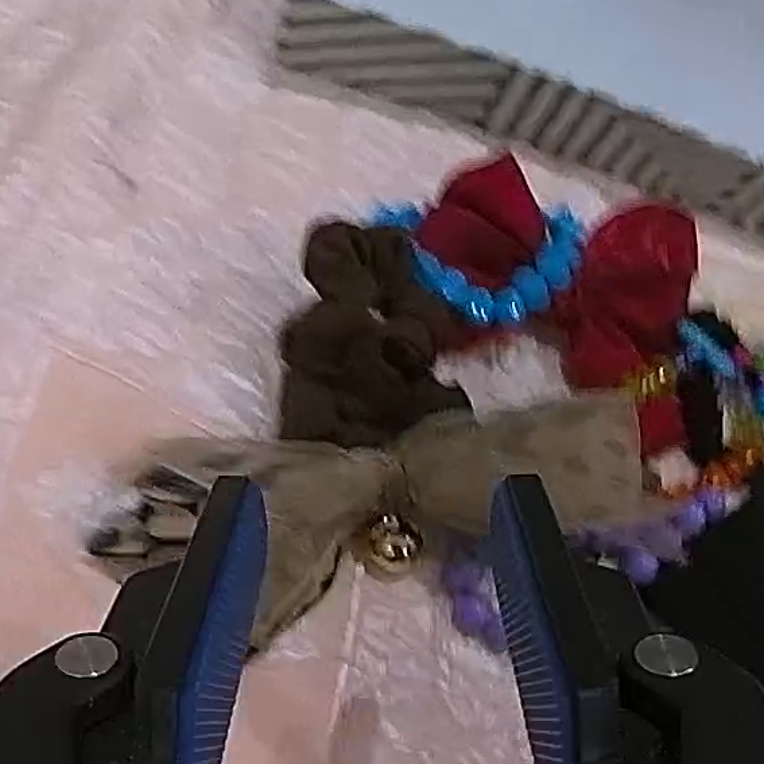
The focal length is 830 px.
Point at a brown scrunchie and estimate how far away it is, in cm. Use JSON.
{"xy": [361, 351], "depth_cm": 20.5}
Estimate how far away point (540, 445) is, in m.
0.18
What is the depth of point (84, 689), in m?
0.07
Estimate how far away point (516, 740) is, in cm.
18.4
